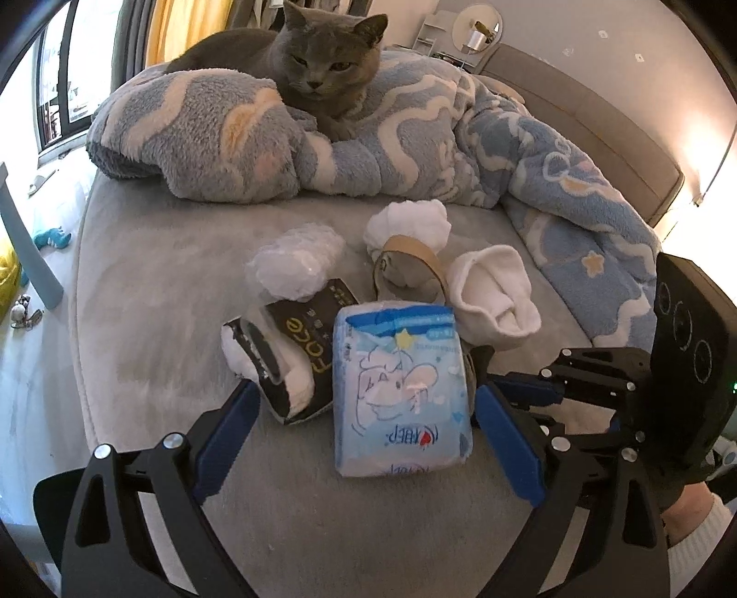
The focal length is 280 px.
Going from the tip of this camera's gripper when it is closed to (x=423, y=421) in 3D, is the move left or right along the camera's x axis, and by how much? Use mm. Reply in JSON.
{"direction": "right", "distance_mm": 22}

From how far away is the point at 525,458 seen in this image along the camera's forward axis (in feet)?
0.212

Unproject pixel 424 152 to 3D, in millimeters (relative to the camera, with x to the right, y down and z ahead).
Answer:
(58, -151, 248)

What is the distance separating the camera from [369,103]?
265 mm

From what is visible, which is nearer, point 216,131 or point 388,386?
point 388,386

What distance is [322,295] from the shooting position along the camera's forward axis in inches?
5.44

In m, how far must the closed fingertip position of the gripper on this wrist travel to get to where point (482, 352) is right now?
0.073

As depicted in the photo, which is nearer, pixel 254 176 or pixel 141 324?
pixel 141 324

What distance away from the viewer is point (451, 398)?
0.348 feet

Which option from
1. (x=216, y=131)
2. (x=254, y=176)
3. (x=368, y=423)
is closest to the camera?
(x=368, y=423)

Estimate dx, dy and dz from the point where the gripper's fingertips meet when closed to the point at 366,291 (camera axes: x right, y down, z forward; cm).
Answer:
(0.0, -4.3, 5.5)

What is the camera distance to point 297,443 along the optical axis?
110mm

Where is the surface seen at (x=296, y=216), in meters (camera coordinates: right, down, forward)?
(-0.057, -0.073, 0.220)

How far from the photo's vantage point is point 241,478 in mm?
93

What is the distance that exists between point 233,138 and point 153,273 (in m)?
0.101

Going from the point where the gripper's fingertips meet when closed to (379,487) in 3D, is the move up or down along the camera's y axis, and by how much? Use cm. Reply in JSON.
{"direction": "down", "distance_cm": 4.6}

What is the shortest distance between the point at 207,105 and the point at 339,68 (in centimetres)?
12.9

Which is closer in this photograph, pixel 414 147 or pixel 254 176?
pixel 254 176

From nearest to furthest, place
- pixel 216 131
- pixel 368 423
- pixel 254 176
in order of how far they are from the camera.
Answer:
pixel 368 423 → pixel 216 131 → pixel 254 176

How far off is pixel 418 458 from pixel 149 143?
8.77 inches

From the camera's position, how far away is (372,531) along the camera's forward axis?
9.2 centimetres

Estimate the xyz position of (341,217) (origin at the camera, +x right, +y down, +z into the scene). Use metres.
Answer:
(-0.022, -0.077, 0.239)

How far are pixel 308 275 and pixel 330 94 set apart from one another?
0.206 meters

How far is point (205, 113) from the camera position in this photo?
12.7cm

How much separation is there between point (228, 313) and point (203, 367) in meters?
0.033

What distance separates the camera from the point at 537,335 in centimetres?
21.6

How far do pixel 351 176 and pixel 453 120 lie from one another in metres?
0.233
